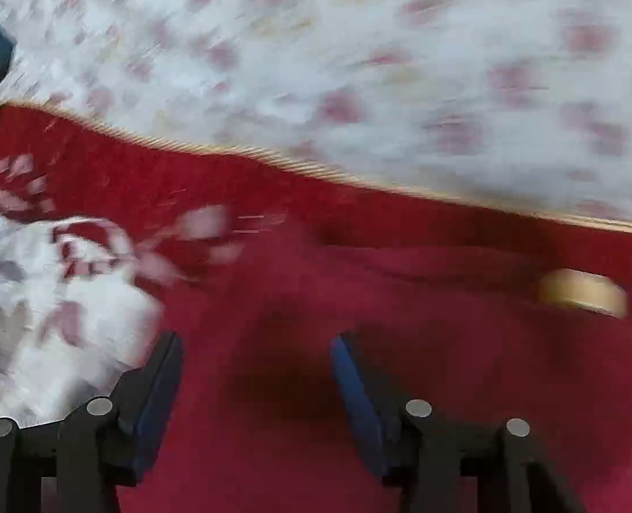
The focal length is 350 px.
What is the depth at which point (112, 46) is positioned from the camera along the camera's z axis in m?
0.254

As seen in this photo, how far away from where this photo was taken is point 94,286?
244 mm

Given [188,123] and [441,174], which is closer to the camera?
[441,174]

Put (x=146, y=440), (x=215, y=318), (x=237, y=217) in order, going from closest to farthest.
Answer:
(x=146, y=440) → (x=215, y=318) → (x=237, y=217)

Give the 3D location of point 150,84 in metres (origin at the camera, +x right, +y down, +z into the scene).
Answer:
(-0.144, -0.157, 0.265)

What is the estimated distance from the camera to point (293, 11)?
0.186 metres

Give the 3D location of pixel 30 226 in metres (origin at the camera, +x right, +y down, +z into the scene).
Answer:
(-0.287, -0.029, 0.270)

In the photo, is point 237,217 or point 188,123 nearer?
point 237,217

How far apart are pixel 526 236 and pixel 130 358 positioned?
0.838 ft

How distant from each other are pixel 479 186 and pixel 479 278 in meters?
0.073

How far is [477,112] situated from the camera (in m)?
0.178

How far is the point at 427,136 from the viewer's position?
0.202 metres

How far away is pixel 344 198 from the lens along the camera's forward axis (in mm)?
239

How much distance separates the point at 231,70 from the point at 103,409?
9.35 inches

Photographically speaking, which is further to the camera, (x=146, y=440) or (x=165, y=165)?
(x=165, y=165)

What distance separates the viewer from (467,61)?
0.531 feet

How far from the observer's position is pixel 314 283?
16.9 cm

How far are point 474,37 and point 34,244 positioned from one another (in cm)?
40.6

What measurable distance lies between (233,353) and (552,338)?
152mm

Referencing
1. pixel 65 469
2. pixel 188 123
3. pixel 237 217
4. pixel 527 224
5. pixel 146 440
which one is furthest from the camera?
pixel 188 123

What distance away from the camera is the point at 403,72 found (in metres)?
0.183

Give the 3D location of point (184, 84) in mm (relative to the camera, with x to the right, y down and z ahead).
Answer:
(-104, -143, 252)
